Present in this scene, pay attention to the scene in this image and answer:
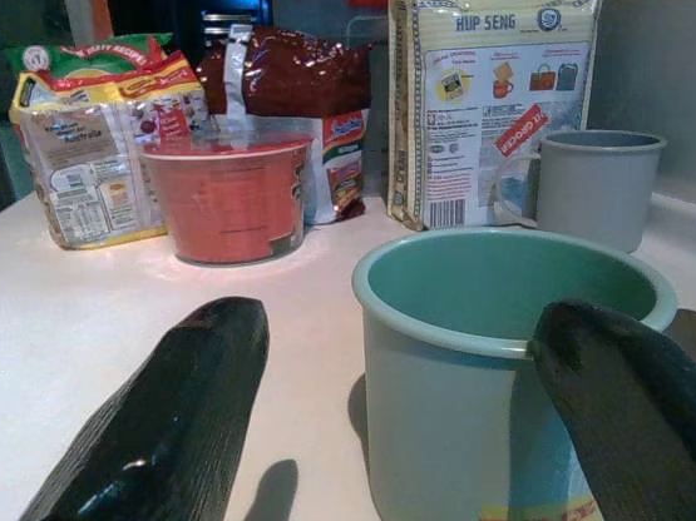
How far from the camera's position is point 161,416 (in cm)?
6.2

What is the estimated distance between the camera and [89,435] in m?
0.062

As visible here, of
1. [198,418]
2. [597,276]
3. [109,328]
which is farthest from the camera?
[109,328]

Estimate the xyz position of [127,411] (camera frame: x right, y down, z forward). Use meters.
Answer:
(-0.027, 0.019, 0.063)

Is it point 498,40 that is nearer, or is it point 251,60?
point 498,40

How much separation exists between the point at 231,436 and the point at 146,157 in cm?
32.0

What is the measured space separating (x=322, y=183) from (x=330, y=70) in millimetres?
96

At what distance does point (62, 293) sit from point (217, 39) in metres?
0.320

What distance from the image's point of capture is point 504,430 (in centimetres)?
11.6

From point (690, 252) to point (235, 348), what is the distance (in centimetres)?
37.5

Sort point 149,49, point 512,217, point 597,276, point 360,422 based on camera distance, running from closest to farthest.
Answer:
1. point 597,276
2. point 360,422
3. point 512,217
4. point 149,49

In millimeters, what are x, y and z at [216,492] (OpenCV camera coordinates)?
(-19, 34, 73)

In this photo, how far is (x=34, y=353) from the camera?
0.272 meters

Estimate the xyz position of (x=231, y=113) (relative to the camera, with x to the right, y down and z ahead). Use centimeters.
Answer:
(-10.5, -13.3, 45.9)

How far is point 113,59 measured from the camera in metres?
0.481

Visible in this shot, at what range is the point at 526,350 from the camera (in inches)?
4.13

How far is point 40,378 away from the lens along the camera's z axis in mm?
248

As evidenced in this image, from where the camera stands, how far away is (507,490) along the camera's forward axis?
0.122 metres

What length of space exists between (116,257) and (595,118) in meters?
0.427

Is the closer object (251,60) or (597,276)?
(597,276)

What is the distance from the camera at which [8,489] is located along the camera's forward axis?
0.181 metres

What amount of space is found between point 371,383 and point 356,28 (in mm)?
424

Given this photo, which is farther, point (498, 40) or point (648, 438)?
point (498, 40)
